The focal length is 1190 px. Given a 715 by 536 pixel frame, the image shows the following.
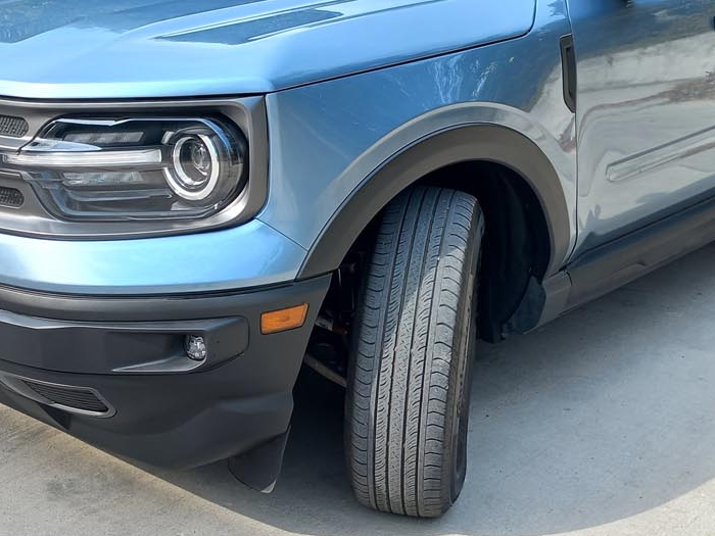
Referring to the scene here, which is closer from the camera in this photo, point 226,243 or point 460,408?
point 226,243

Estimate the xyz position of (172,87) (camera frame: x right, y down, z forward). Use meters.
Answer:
(-0.36, -0.35, 2.30)

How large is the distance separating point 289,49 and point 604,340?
2.05 meters

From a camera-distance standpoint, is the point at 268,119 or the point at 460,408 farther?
the point at 460,408

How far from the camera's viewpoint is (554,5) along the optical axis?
120 inches

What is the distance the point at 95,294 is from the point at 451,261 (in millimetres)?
830

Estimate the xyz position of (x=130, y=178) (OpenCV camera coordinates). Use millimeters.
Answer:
(-458, -181, 2366)

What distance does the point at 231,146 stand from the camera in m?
2.34

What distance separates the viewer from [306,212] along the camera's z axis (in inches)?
95.3

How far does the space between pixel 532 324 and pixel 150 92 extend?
4.40 feet

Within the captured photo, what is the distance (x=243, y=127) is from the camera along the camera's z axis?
2.33 m

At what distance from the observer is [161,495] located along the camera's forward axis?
2.99 metres

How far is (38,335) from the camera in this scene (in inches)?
92.5

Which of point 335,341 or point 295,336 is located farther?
point 335,341

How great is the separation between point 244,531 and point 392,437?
445 millimetres

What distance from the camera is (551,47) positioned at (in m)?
3.00

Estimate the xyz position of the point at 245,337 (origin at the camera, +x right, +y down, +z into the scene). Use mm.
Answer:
(-224, 138, 2372)

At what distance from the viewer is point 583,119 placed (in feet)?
10.3

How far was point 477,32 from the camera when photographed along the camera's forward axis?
111 inches

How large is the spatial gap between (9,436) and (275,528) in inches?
34.3

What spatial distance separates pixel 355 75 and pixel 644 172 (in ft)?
4.18
